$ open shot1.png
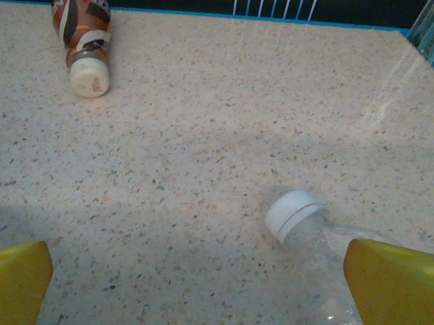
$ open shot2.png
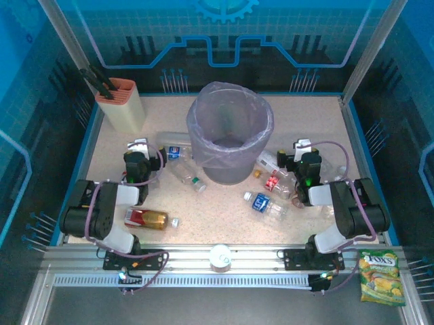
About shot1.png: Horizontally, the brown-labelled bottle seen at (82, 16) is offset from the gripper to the left.
